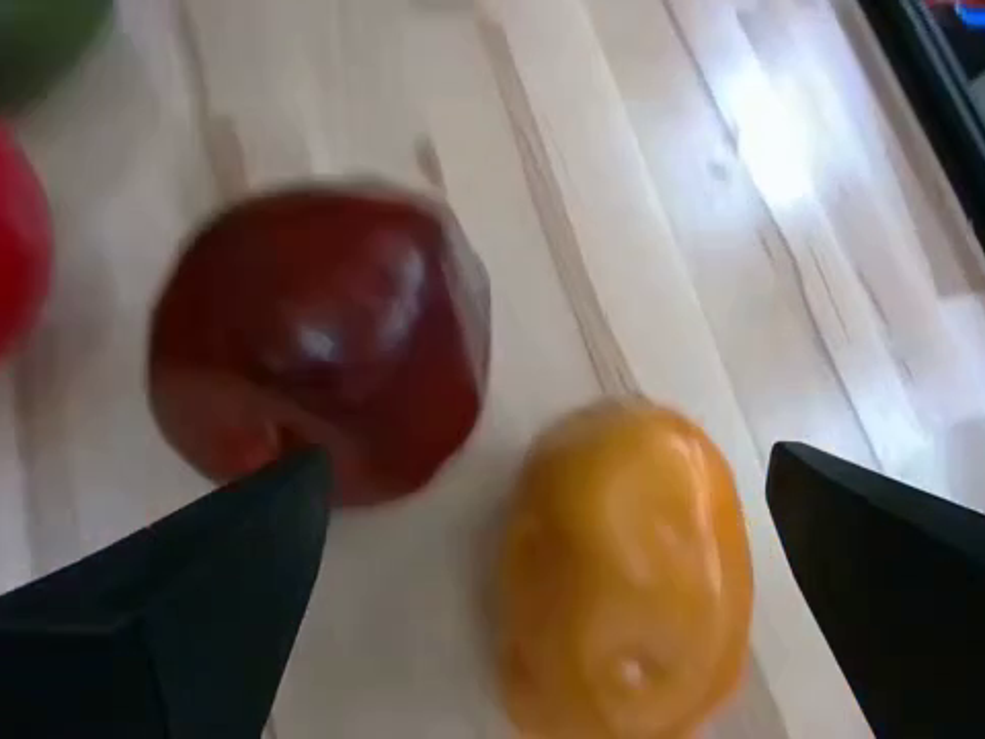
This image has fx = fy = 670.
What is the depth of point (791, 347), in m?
0.262
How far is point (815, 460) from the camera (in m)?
0.096
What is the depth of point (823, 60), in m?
0.337
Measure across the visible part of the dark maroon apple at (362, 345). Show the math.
Real size ≈ 7.1 cm
Endpoints: (150, 345), (487, 345)
Size in pixels = 487 − 150 = 337 px
